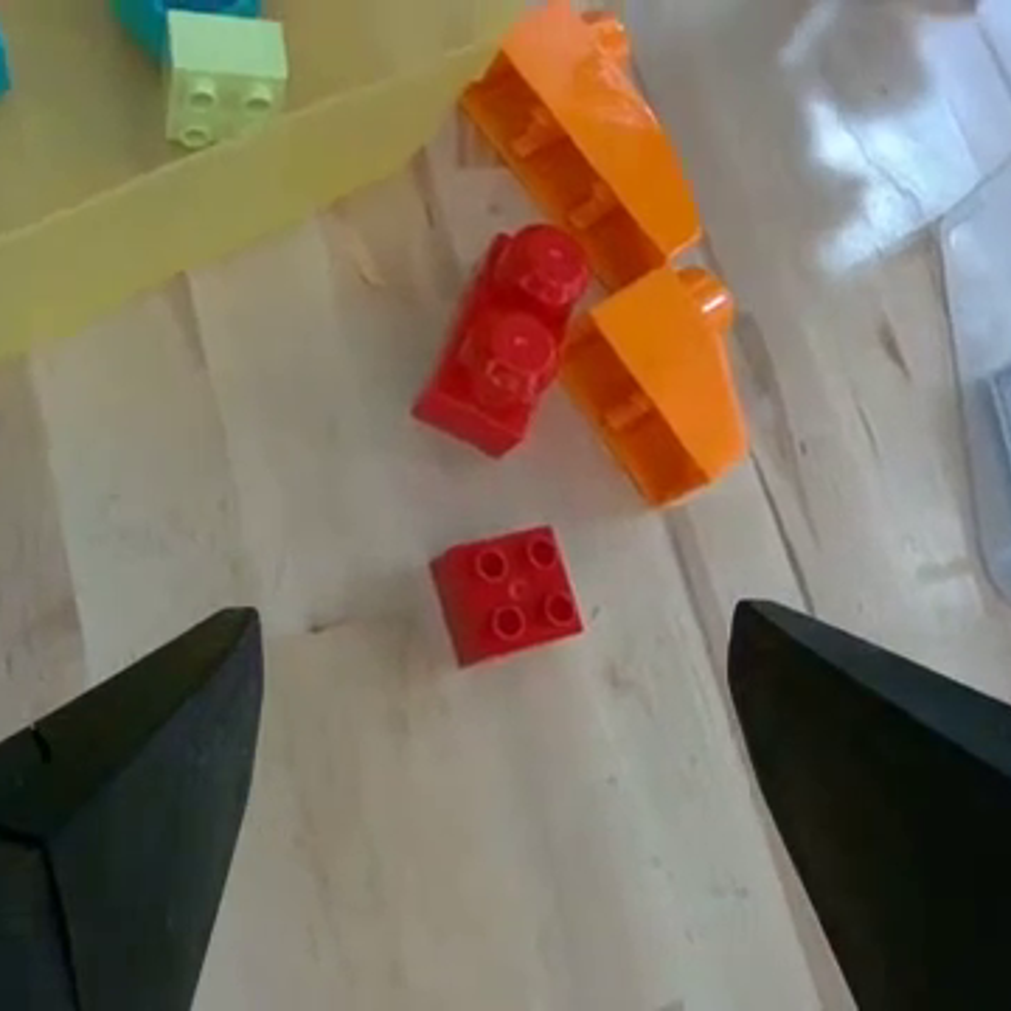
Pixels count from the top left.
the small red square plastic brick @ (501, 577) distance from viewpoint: 24.6 centimeters
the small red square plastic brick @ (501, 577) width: 3.5 centimeters
